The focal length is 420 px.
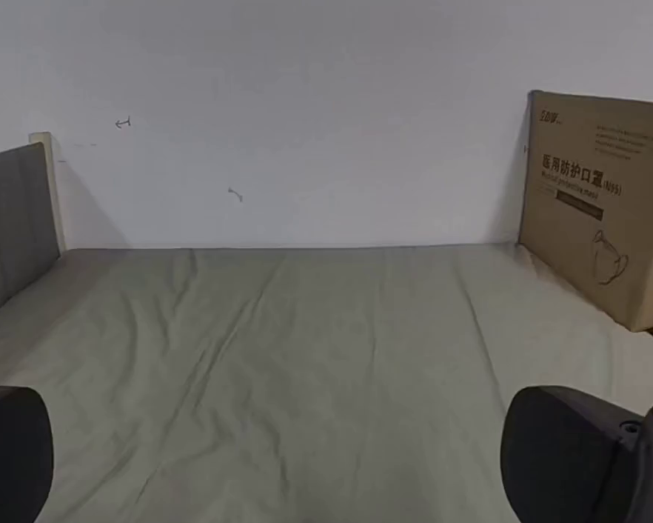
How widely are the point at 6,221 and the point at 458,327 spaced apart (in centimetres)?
110.3

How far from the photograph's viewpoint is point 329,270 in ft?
3.68

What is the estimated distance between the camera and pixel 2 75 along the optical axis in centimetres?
97.4

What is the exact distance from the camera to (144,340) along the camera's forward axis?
773mm

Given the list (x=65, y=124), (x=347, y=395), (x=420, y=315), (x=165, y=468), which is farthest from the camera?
(x=65, y=124)

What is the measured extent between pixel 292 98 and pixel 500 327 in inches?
31.81

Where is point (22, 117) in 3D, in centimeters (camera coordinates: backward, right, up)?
(-103.7, -95.7, 43.0)

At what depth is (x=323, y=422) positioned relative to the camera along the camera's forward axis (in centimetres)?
61.1

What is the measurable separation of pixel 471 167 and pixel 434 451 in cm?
94.3

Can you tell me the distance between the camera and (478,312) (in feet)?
3.02

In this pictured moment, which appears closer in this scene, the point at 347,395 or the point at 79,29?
the point at 347,395

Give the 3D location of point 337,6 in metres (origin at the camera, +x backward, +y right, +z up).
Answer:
(-1.033, 0.046, 0.708)

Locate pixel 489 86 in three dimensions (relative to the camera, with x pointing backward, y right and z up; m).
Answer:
(-1.162, 0.515, 0.517)

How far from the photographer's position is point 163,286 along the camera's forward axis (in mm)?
994

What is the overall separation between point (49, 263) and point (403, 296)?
3.302 feet

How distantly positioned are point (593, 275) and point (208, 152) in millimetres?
1111

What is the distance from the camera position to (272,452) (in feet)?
1.80

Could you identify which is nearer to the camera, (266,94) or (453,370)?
(453,370)

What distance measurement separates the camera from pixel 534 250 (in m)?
1.26

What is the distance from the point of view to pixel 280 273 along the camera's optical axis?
1.10m

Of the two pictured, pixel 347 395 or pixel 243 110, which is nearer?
pixel 347 395

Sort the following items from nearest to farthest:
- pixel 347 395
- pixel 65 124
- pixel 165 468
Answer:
1. pixel 165 468
2. pixel 347 395
3. pixel 65 124

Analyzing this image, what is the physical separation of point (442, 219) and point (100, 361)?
104.4 centimetres
